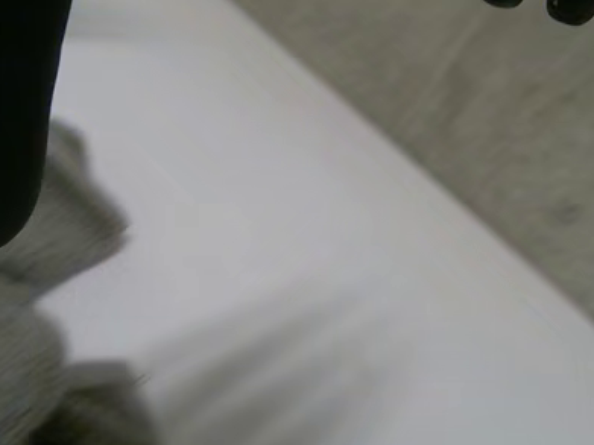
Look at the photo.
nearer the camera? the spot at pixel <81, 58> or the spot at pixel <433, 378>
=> spot at pixel <433, 378>
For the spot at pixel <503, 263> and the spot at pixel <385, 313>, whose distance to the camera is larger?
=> spot at pixel <503, 263>
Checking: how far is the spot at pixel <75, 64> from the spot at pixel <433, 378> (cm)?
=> 37.7
